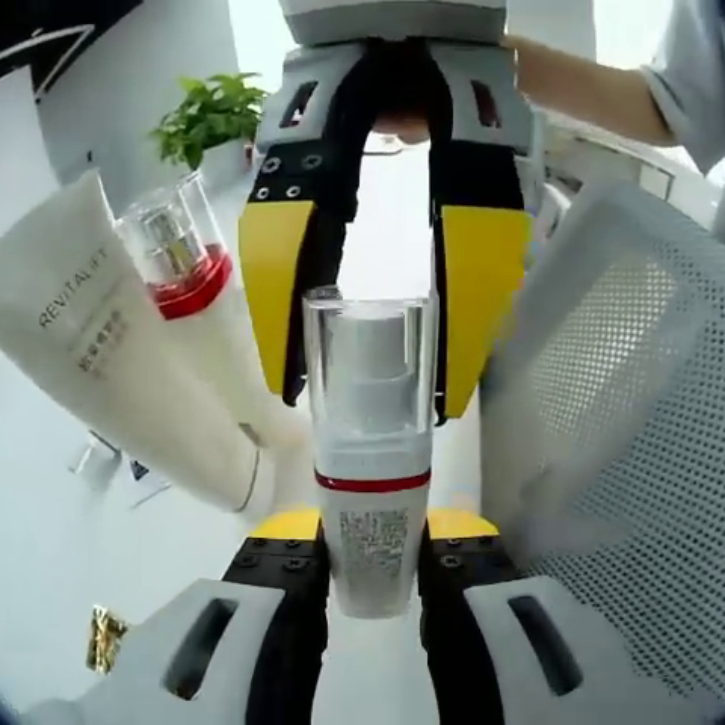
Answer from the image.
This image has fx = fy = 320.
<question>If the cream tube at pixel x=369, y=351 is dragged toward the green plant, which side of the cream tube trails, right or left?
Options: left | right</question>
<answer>right</answer>
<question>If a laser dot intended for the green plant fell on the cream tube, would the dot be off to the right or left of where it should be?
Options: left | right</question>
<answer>right</answer>
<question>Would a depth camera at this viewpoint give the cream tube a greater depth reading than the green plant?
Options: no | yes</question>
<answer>no</answer>
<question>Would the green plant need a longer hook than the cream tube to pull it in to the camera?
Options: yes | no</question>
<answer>yes</answer>
